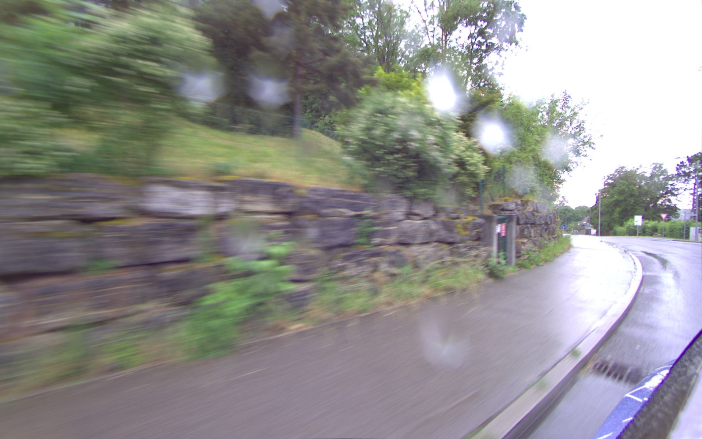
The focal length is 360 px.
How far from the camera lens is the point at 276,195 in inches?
183

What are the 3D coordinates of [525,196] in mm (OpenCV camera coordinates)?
(6537, -662, 13273)

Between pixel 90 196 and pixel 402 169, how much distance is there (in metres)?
4.51

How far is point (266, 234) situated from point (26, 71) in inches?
99.7

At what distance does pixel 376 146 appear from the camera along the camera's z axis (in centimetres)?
634

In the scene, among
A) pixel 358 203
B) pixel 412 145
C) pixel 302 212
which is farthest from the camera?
pixel 412 145

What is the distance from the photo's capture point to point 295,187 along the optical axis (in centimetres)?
483

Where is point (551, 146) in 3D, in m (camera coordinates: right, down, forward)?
(9.66, -3.14, 17.11)

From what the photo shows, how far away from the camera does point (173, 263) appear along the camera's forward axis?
12.3 feet

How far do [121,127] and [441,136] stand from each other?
500 centimetres

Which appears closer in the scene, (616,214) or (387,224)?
(387,224)

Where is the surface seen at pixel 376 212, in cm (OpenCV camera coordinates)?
(48, -4, 591)

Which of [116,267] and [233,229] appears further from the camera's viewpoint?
[233,229]

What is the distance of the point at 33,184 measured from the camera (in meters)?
3.06

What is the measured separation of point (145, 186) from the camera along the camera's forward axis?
12.1ft

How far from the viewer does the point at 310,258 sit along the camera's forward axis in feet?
15.7

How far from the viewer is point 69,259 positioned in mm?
3073

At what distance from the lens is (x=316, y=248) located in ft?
16.6

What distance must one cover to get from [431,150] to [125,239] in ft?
16.2

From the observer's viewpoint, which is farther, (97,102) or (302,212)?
(302,212)

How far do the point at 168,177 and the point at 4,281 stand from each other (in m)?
1.56

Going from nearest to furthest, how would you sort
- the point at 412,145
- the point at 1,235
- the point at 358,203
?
the point at 1,235
the point at 358,203
the point at 412,145

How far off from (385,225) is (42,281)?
4.32 meters
